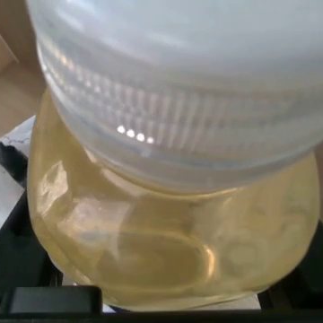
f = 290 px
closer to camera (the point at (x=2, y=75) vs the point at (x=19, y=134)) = point at (x=19, y=134)
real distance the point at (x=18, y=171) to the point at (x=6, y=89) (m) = 0.45
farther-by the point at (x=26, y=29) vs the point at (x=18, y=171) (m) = 0.30
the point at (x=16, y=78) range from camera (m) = 0.74
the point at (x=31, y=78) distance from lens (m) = 0.73
